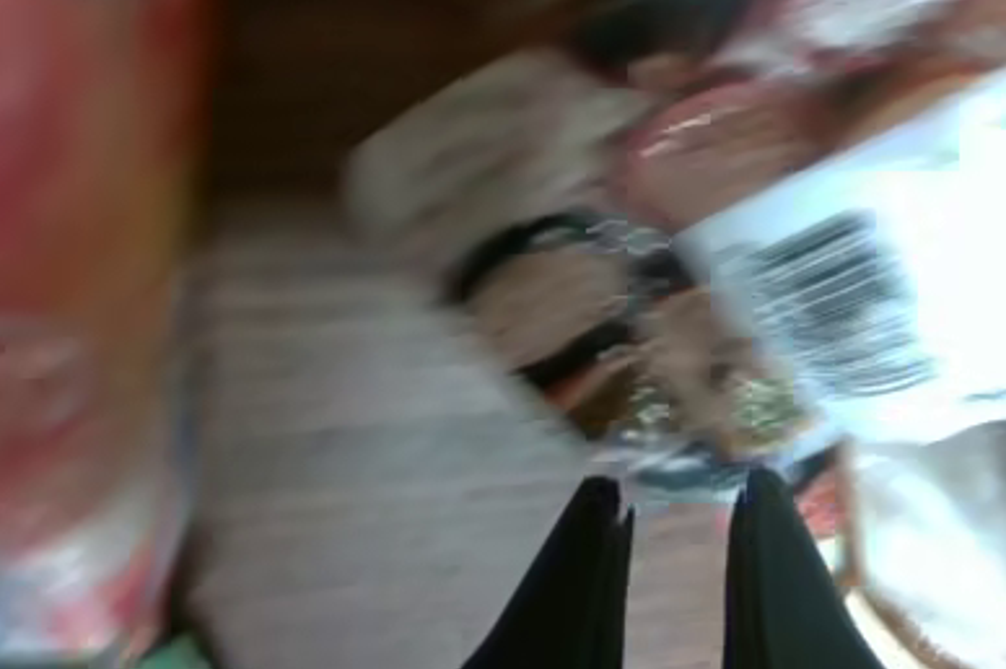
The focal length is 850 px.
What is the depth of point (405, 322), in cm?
10.7
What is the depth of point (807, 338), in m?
0.09
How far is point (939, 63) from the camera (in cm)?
7.9
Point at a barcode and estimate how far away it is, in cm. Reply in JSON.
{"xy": [825, 278], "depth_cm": 8.2}
